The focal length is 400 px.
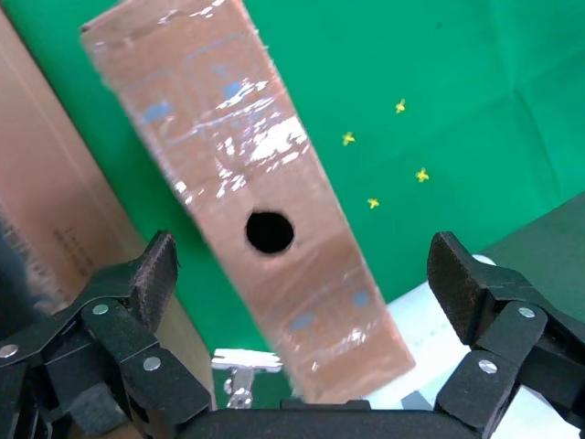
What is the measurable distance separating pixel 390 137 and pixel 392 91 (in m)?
0.044

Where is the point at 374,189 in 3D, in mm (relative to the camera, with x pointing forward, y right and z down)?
(416, 84, -31)

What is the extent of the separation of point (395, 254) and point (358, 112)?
0.165m

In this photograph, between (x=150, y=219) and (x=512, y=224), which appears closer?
(x=150, y=219)

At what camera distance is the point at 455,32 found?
390 millimetres

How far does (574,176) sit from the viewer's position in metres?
0.490

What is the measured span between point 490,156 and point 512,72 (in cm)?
8.9

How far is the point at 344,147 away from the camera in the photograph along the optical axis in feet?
1.285

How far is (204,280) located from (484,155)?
330 mm

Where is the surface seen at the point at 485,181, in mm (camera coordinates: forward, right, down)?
(455, 219, -43)

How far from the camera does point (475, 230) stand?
0.474 meters

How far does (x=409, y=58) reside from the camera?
0.384 m

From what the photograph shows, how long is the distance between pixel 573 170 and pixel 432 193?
195mm

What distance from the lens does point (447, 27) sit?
387mm

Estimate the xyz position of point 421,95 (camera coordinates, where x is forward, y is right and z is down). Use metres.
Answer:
(0.400, 0.128, -0.123)

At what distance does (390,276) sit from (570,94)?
286 millimetres

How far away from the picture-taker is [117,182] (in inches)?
13.28

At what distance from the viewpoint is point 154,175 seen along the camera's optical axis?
344mm

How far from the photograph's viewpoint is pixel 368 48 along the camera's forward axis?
370 millimetres
